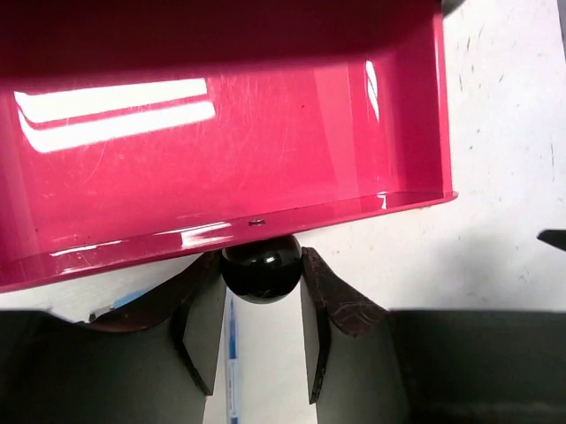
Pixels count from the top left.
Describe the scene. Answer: A gripper with two dark fingers is holding a round, glossy black knob on the front of an open, empty container that looks like a drawer. The container is shiny and sits above a pale, speckled surface. A thin pen-like object lies on the surface below it.
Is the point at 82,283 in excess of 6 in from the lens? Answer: yes
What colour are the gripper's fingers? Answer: Black or dark grey
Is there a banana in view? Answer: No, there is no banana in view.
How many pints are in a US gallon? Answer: 8 pints
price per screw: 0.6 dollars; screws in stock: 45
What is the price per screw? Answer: The price per screw is 0.6 dollars.
